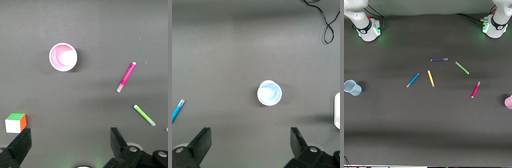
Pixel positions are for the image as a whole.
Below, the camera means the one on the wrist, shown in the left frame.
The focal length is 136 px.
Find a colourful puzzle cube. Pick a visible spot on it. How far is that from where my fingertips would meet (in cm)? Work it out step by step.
Where the fingertips would meet: at (71, 136), depth ≈ 16.4 cm
Colourful puzzle cube: at (16, 122), depth ≈ 54.8 cm
Forward = object depth - fingertip depth = 54.8 - 16.4 = 38.4 cm
Right of the fingertips ≈ -24.8 cm
Down from the fingertips ≈ 8.9 cm
Total distance = sqrt(forward^2 + right^2 + down^2) = sqrt(38.4^2 + (-24.8)^2 + 8.9^2) = 46.6 cm
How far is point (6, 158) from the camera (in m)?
0.09
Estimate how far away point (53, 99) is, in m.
0.58
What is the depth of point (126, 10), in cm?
48.4
